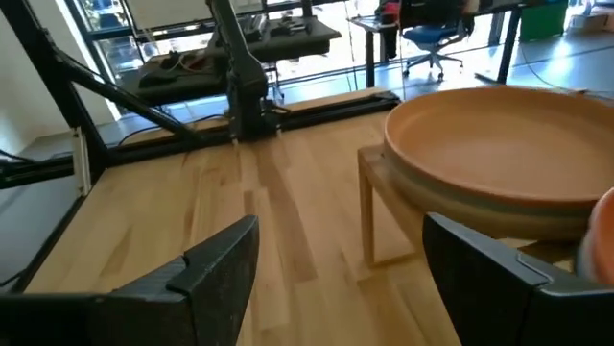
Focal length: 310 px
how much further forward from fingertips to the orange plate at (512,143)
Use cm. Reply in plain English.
Around 15.7cm forward.
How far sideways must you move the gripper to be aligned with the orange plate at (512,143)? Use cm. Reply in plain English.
15.8cm to the right, approximately.
